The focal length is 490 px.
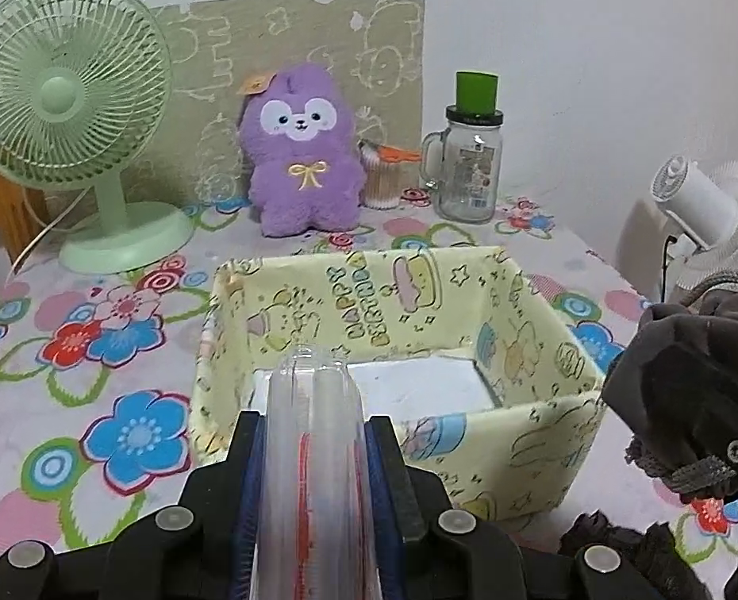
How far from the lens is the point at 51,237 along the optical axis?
0.553 metres

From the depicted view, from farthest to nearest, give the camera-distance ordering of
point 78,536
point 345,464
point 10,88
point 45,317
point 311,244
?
point 311,244
point 45,317
point 10,88
point 78,536
point 345,464

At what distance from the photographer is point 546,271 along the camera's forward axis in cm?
50.7

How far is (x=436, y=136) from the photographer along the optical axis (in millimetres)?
600

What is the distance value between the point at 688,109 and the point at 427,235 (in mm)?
657

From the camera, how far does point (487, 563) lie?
0.225ft

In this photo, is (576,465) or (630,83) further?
(630,83)

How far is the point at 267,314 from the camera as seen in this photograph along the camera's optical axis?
318 millimetres

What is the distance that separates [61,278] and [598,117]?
0.828m

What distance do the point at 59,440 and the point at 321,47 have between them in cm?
55.1

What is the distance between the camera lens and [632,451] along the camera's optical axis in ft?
0.415

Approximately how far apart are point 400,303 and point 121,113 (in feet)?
0.994

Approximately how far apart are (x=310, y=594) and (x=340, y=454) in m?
0.031

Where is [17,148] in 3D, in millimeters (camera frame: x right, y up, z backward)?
(-321, 143, -352)

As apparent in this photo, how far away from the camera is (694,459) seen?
4.14 inches

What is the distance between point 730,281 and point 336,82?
0.593 meters

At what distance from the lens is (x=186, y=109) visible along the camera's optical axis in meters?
0.580

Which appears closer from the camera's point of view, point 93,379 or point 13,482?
point 13,482

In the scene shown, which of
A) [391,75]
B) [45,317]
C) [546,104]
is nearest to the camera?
[45,317]

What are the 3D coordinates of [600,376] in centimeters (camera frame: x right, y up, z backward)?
(11.3, -3.6, -21.7)

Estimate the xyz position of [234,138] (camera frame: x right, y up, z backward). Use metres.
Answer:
(-0.178, 0.220, -0.619)

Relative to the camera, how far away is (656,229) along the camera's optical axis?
0.874 m

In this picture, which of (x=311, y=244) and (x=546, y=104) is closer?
(x=311, y=244)
